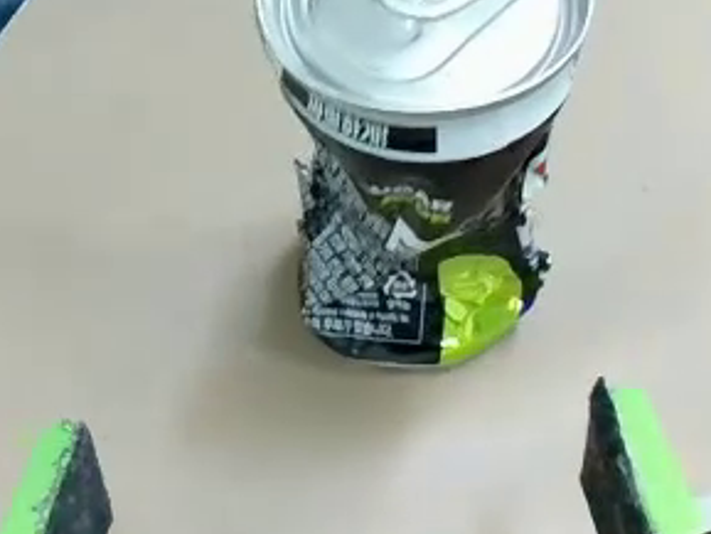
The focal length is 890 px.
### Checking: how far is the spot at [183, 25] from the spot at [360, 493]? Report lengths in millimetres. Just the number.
171

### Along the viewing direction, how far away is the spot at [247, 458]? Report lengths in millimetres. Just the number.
227

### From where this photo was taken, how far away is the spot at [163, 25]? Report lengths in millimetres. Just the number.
298

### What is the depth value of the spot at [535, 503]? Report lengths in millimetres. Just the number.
222

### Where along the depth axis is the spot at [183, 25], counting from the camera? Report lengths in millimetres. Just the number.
298

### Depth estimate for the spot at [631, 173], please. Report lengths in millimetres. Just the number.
270

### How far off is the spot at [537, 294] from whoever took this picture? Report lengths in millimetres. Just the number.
227

